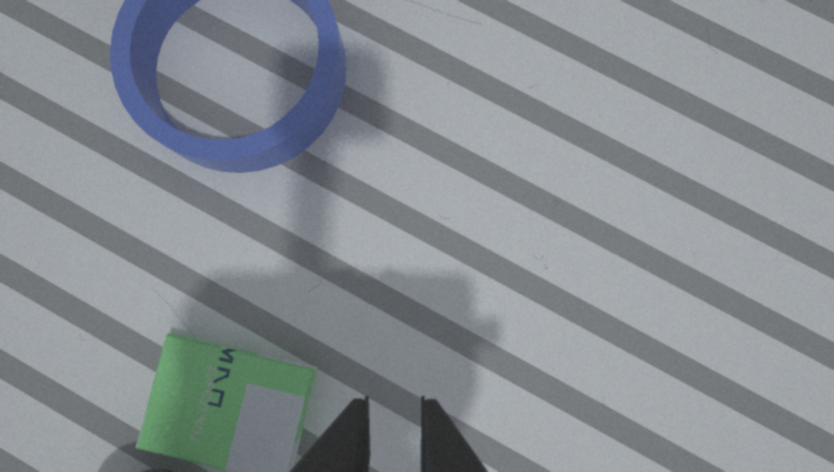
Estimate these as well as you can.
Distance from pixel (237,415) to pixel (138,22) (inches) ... 6.5
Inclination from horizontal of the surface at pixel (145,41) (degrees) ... 90
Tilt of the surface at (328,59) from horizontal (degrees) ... 0
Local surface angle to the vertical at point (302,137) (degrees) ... 0
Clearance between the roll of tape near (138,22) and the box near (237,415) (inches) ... 2.8
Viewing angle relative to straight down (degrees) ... 7
